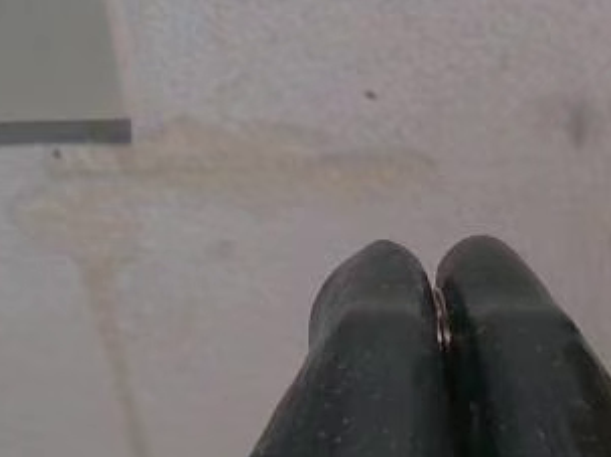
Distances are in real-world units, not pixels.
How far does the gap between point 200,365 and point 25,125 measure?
136mm

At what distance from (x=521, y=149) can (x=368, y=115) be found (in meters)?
0.062

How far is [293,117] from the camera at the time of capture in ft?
1.089

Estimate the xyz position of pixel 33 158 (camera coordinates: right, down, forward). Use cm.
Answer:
(-11.8, -3.1, 36.4)

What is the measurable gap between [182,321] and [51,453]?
12.3 centimetres

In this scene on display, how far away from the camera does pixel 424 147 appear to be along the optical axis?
12.83 inches

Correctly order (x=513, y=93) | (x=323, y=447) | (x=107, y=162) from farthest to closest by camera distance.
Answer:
(x=107, y=162) → (x=513, y=93) → (x=323, y=447)

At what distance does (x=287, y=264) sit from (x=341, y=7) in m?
0.115

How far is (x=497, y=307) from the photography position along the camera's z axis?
76 millimetres

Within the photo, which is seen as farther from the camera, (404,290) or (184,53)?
(184,53)

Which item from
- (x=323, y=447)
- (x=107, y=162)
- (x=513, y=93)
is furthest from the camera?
(x=107, y=162)

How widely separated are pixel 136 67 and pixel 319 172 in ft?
0.280

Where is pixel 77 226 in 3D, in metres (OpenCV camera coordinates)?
(-0.103, -0.001, 0.376)

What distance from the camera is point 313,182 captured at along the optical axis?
1.123ft

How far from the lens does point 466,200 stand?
33.2cm

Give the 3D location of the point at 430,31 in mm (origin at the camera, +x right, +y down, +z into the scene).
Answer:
(47, -75, 305)

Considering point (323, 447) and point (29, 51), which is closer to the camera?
point (323, 447)

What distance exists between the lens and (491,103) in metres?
0.312

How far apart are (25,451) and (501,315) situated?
0.422 m

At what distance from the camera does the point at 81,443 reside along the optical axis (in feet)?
1.428

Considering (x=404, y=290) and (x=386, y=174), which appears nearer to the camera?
(x=404, y=290)

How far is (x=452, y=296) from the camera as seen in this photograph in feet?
0.277

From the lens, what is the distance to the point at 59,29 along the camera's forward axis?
13.07 inches
